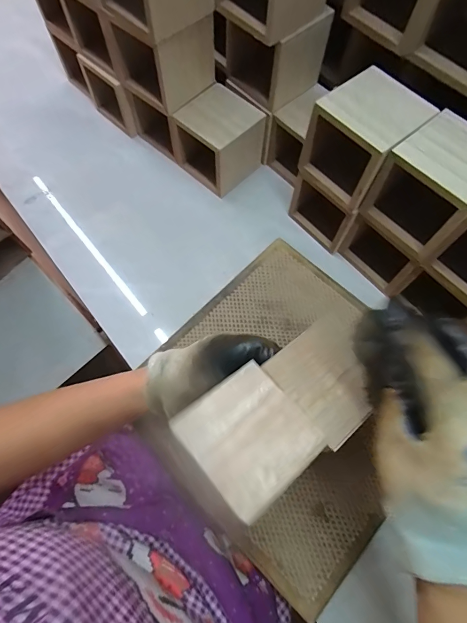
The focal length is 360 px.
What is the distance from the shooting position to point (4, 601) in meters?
0.21

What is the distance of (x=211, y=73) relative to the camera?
0.48m

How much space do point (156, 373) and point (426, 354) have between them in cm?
22.1

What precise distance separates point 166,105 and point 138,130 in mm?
122

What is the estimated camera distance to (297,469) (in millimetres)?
257

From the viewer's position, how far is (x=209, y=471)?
0.26 meters

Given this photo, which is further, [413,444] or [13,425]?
[13,425]

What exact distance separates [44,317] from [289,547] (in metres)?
0.59

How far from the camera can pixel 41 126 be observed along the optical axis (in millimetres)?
565

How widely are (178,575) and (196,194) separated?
1.567 feet

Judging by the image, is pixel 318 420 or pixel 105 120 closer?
pixel 318 420

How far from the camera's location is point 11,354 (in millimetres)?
677

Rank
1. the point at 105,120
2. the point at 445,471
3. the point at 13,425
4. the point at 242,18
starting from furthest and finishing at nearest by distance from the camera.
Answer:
1. the point at 105,120
2. the point at 242,18
3. the point at 13,425
4. the point at 445,471

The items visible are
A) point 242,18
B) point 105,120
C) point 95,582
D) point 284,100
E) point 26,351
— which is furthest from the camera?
point 26,351

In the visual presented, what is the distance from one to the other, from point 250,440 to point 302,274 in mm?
261

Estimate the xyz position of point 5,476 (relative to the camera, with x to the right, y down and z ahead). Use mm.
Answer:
(-205, 148, 321)

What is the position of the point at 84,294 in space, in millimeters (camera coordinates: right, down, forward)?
(-193, -22, 462)

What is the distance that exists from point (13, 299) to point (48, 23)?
0.47m

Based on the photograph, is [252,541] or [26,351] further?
[26,351]

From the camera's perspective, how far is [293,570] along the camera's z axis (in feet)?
1.14

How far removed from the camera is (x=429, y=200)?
1.520ft

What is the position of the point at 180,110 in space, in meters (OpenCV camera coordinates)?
(-0.069, -0.264, 0.469)

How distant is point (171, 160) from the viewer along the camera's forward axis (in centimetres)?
53.9
